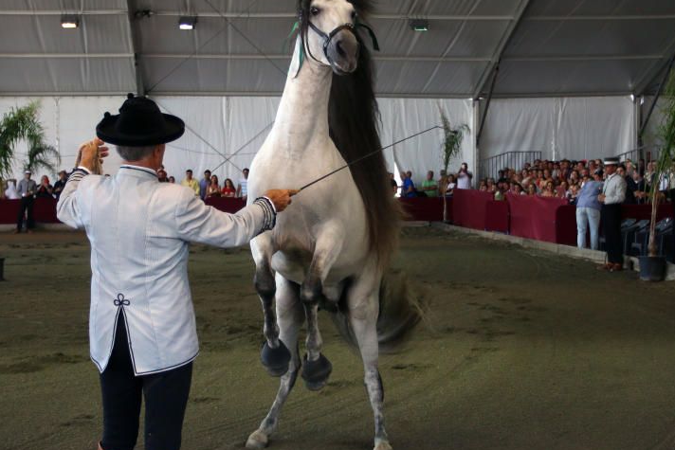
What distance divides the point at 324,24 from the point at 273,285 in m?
1.23

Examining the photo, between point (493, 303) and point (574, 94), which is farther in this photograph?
point (574, 94)

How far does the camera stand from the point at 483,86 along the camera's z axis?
955 inches

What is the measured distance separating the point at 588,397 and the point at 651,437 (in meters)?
0.89

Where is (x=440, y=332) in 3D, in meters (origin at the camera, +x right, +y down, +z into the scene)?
(0.95, 0.99, 7.89)

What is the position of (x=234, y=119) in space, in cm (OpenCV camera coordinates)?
(-294, -300, 2441)

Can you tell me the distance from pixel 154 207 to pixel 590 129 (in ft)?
79.0

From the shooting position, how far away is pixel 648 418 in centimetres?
491

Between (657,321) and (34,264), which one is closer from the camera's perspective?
(657,321)

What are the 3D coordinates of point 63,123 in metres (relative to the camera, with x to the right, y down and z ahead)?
(-7.68, -2.84, 23.92)

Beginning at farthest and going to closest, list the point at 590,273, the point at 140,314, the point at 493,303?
the point at 590,273 > the point at 493,303 > the point at 140,314

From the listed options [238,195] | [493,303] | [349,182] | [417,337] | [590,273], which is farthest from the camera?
[238,195]

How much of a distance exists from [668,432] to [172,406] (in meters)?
2.90

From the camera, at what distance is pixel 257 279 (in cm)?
396

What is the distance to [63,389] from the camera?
5668 mm

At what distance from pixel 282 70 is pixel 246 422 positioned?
62.6ft

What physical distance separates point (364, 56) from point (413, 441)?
2.04 meters

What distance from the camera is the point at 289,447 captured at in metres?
4.43

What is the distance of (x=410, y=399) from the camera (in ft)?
17.9

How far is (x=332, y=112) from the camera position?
438cm

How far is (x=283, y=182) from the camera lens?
3.91 m

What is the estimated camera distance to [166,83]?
23711 mm

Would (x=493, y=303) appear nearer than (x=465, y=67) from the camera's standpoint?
Yes
